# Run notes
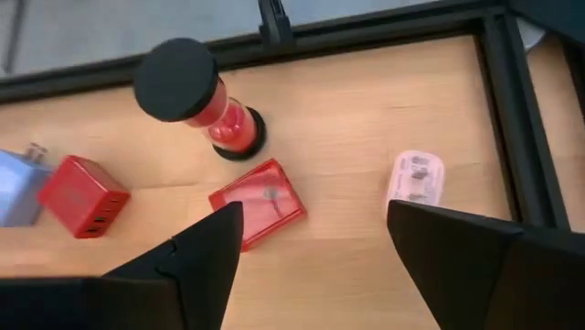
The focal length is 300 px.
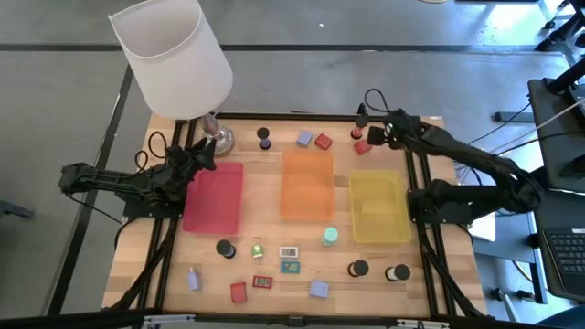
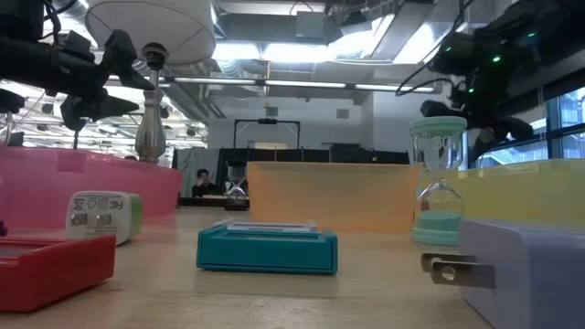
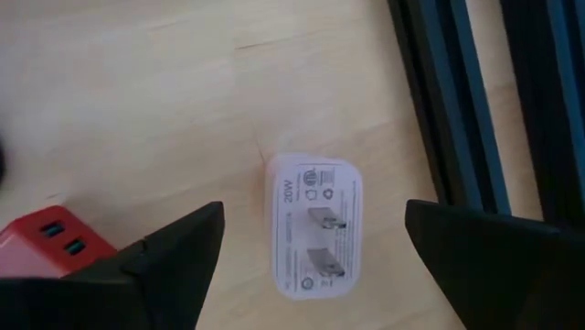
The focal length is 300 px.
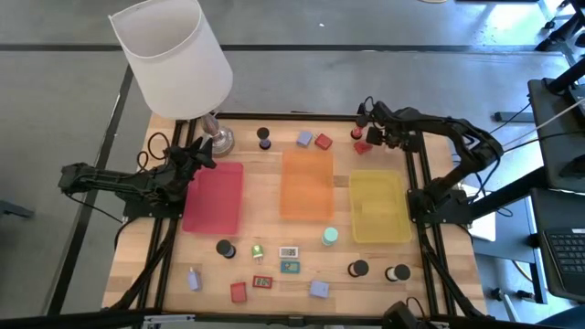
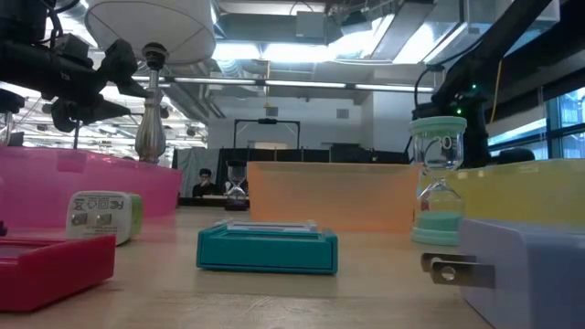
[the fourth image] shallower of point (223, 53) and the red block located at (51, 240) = The red block located at (51, 240)
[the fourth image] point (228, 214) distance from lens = 12.5 cm
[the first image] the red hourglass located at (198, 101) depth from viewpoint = 14.5 cm
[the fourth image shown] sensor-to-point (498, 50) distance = 13.8 cm
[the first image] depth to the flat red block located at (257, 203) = 20.4 cm
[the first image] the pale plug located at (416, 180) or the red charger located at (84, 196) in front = The pale plug
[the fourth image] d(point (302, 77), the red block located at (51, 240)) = 10.8 cm
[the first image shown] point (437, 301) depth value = 7.9 cm
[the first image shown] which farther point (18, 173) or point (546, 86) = Point (18, 173)
